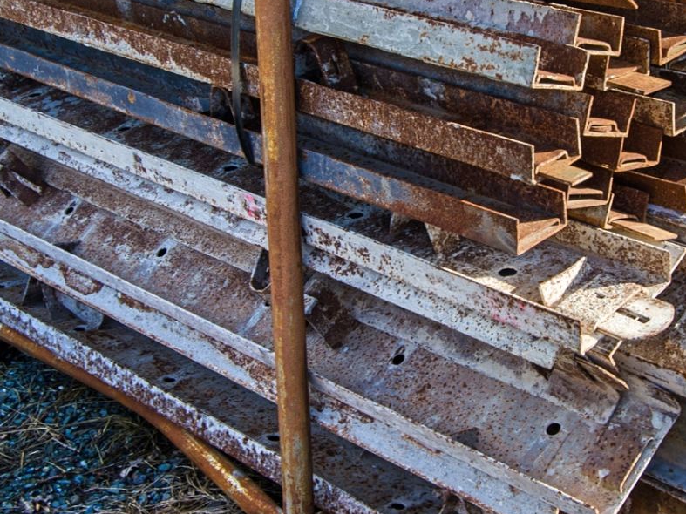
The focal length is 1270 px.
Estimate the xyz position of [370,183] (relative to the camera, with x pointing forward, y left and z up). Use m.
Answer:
(2.92, -0.06, 0.17)

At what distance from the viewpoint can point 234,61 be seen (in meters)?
3.02

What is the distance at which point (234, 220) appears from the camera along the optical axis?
10.9 ft

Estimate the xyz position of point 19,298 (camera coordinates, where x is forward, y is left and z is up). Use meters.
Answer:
(4.44, 1.12, -0.14)

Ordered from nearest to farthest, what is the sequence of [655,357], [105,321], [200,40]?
[655,357], [200,40], [105,321]

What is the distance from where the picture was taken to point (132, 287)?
3693 millimetres

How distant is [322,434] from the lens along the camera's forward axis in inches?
143

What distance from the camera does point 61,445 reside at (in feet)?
13.9

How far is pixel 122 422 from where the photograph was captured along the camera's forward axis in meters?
4.29

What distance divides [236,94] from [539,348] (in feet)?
3.12

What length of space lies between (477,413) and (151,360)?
135 cm

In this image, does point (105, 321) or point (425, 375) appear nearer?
point (425, 375)

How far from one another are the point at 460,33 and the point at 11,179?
216 cm

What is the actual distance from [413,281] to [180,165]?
843mm

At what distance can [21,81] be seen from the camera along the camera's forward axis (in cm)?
424

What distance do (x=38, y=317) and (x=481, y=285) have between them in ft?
6.55

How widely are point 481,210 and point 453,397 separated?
0.59m

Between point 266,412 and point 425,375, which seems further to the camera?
point 266,412

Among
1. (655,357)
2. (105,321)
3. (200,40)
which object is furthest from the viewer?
(105,321)

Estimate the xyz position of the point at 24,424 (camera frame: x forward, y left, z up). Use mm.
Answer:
(4379, 1082, -570)

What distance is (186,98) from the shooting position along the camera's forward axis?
3.53 metres

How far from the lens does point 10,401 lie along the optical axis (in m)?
4.53

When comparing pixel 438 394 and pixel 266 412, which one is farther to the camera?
pixel 266 412
